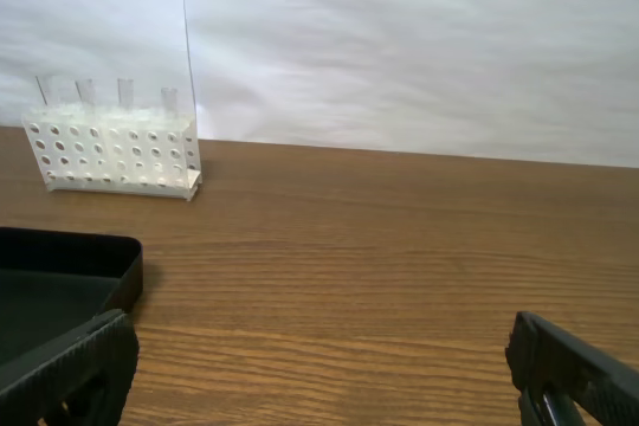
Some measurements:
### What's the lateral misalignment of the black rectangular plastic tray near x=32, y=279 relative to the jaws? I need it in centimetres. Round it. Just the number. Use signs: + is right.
-26

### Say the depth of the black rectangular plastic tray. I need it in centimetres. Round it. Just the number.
33

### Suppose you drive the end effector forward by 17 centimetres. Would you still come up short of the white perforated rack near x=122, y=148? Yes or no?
yes

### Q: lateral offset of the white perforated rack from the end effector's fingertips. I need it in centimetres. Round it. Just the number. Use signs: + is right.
-25

